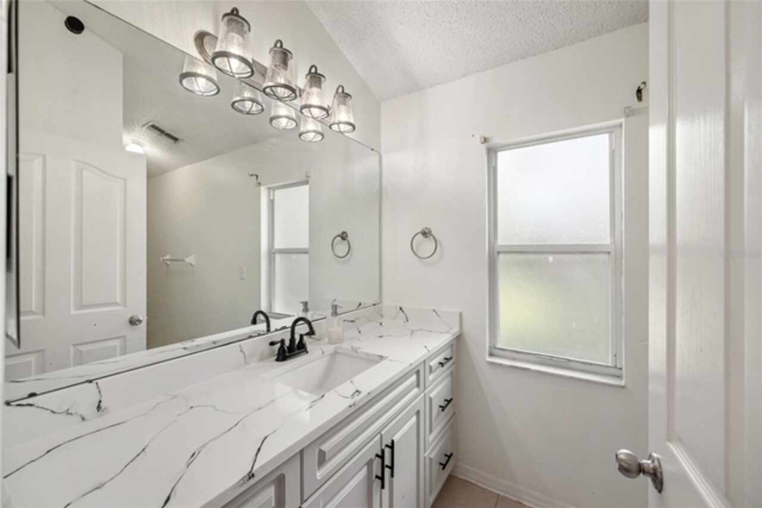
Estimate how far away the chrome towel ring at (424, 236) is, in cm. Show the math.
Edges: (415, 232), (432, 257)
True span ≈ 19.0 cm
Apparent span = √((432 − 415)² + (257 − 232)²) = 30 px
Focal length ≈ 300 px
Distance from the camera = focal length × true span / apparent span = 300 × 19.0 / 30 = 190.0 cm
